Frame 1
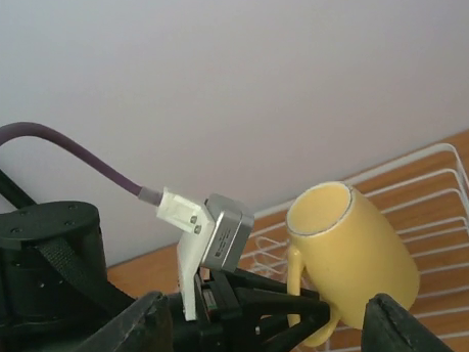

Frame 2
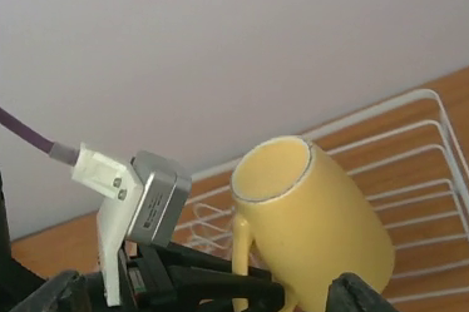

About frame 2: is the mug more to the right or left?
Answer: Right.
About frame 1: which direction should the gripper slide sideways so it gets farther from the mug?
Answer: Left.
